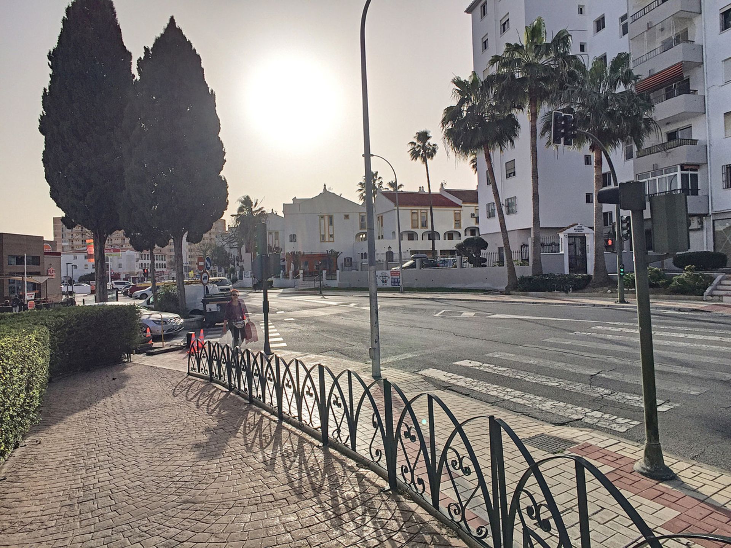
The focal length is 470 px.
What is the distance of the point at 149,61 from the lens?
23.2 metres

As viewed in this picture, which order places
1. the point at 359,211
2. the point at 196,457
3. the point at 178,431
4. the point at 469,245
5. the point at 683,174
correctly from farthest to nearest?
the point at 359,211 > the point at 469,245 > the point at 683,174 > the point at 178,431 > the point at 196,457

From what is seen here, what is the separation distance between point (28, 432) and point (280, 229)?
68.5m

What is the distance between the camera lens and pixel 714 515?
358 centimetres

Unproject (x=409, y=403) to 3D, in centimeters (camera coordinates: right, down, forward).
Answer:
(38, 111, 404)

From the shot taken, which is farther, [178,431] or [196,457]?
[178,431]

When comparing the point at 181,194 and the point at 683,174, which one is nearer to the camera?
the point at 181,194

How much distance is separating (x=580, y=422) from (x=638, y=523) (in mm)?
4515

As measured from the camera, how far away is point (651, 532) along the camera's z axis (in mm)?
1957

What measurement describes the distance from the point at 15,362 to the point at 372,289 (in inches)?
223

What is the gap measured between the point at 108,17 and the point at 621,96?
87.1ft

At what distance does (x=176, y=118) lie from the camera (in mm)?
22938

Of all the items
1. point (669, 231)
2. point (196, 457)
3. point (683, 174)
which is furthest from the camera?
point (683, 174)

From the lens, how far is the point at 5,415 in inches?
198

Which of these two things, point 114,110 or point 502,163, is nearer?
point 114,110

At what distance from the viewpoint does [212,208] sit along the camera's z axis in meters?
24.3

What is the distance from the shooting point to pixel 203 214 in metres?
24.0

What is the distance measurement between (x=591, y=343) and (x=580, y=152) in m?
29.3

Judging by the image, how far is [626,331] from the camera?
12.6 meters

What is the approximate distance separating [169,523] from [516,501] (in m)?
2.76

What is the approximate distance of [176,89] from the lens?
2311cm

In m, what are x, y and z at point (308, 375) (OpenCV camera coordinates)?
(-0.68, 1.23, 5.70)

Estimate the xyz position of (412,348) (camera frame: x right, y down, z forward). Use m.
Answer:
(1.20, 1.92, 12.10)
